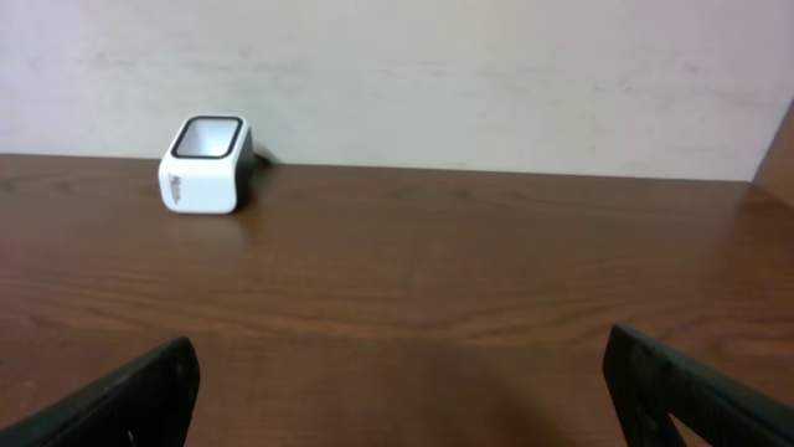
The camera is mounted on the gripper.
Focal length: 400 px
Input: Relative to where the hand is now, is the white barcode scanner left or right?
a) left
b) right
Output: a)
Input: Would the hand remain short of the white barcode scanner following a 7 inches forward move along its axis?
a) No
b) Yes
Output: b)
